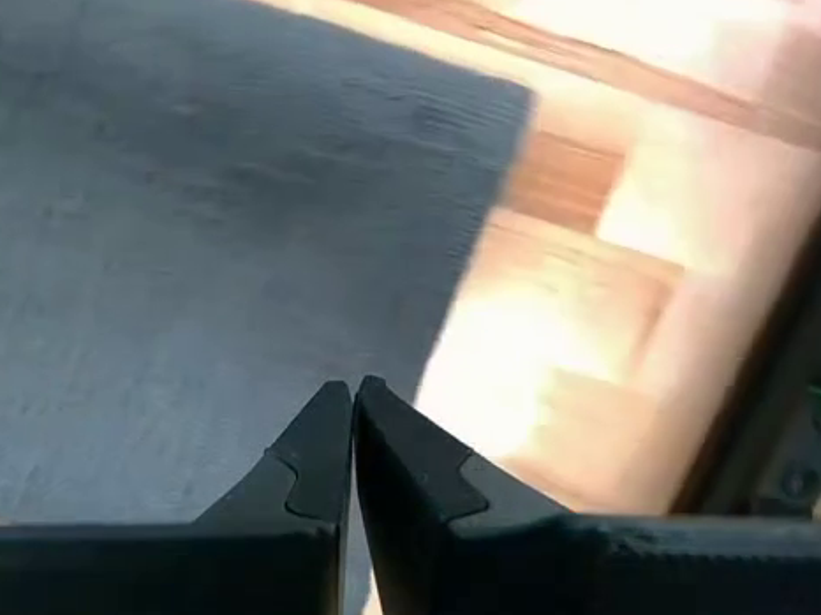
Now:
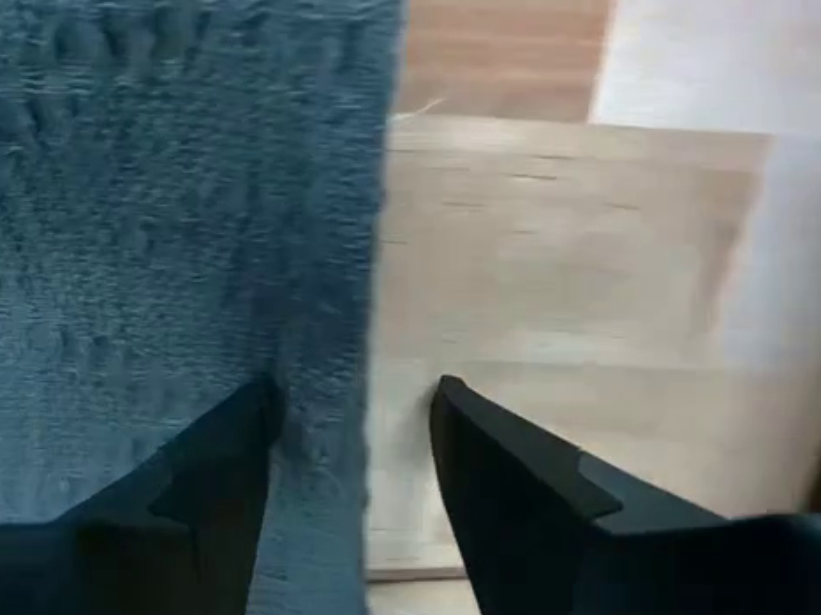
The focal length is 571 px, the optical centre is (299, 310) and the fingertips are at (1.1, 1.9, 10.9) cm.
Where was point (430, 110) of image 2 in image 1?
[515, 209]
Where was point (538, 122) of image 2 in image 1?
[568, 229]
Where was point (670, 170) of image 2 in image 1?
[630, 272]
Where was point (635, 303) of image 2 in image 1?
[600, 342]
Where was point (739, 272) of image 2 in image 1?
[659, 337]
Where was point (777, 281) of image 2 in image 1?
[679, 348]
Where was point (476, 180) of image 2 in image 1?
[529, 251]
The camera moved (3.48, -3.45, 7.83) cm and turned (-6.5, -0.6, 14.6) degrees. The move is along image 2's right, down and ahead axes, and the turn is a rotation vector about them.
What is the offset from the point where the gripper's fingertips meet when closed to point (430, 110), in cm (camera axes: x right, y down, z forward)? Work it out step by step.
Match in image 1: (515, 209)
Lens distortion: small
With the camera's turn undone = (515, 209) rotated by (6.5, 0.6, -14.6) degrees = (487, 86)
Disparity in x = 487 - 430 = 57 px
Pixels from centre = 487 - 299 = 188 px
Depth = (focal length × move right - pixels from centre × move ahead) / disparity = (571 × 3.48 - 188 × 7.83) / 57 = (1987.08 - 1472.04) / 57 = 515.04 / 57 = 9.0 cm
Right of the camera = (x - centre x) × depth / focal length = (430 - 299) × 9.0 / 571 = 2.1 cm
Down from the camera = (y - centre y) × depth / focal length = (110 - 310) × 9.0 / 571 = -3.2 cm
From the fingertips = (right, down, depth) - fingertips = (2.1, -3.2, 9.0) - (1.1, 1.9, 10.9) = (1.0, -5.1, -1.9) cm
Between the fingers? no
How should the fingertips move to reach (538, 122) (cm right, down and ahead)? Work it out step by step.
Match in image 1: (568, 229)
Lens distortion: small
With the camera's turn undone = (568, 229) rotated by (6.5, 0.6, -14.6) degrees = (545, 93)
Disparity in y = 93 - 122 = -29 px
Pixels from centre = 93 - 310 = -217 px
Depth = (focal length × move down - pixels from centre × move ahead) / disparity = (571 × (-3.45) - (-217) × 7.83) / (-29) = (-1969.95 - (-1699.11)) / (-29) = -270.84 / (-29) = 9.3 cm
Right of the camera = (x - centre x) × depth / focal length = (538 - 299) × 9.3 / 571 = 3.9 cm
Down from the camera = (y - centre y) × depth / focal length = (122 - 310) × 9.3 / 571 = -3.1 cm
From the fingertips = (right, down, depth) - fingertips = (3.9, -3.1, 9.3) - (1.1, 1.9, 10.9) = (2.8, -5.0, -1.6) cm
Between the fingers? no
